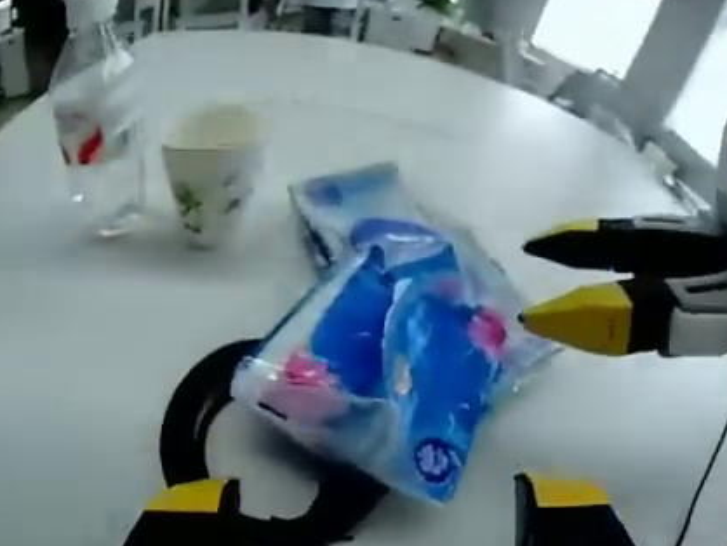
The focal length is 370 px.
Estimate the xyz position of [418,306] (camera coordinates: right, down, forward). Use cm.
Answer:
(2.7, 1.7, 18.3)

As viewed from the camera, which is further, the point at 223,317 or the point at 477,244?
the point at 477,244

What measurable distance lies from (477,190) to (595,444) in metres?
0.278

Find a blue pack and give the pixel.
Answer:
[388,357]

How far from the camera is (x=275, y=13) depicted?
249.7 cm

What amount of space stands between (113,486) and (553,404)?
0.262m

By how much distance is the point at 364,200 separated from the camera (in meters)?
0.292

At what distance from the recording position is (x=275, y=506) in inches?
5.38

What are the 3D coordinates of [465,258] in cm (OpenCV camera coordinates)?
(7.7, -1.2, 27.4)

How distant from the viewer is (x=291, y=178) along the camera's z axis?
317 mm

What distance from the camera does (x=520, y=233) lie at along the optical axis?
34.3 centimetres

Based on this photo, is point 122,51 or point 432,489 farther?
point 122,51

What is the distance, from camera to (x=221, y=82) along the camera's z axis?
0.478 meters

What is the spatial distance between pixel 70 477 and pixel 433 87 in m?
0.775

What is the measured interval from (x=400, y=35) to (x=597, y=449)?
3.084 metres

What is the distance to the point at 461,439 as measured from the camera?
0.147 meters

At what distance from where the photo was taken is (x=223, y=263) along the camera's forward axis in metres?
0.232

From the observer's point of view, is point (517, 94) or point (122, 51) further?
point (517, 94)
